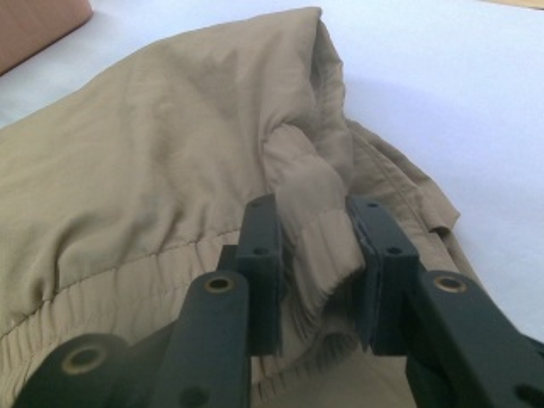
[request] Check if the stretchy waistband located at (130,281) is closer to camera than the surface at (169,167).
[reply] yep
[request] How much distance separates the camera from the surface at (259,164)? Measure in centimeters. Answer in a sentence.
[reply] The estimated depth of the surface at (259,164) from the camera is 15 cm.
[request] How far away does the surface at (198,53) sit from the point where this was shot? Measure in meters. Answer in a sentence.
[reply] The distance between the lens and the surface at (198,53) is 0.19 m.
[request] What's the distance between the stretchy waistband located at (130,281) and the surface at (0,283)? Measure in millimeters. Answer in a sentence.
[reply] A string stretched from the stretchy waistband located at (130,281) to the surface at (0,283) would measure 65 mm.
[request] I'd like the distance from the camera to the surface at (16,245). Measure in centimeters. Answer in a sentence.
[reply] The camera is separated from the surface at (16,245) by 16 cm.
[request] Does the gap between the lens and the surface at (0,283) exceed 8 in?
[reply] nope
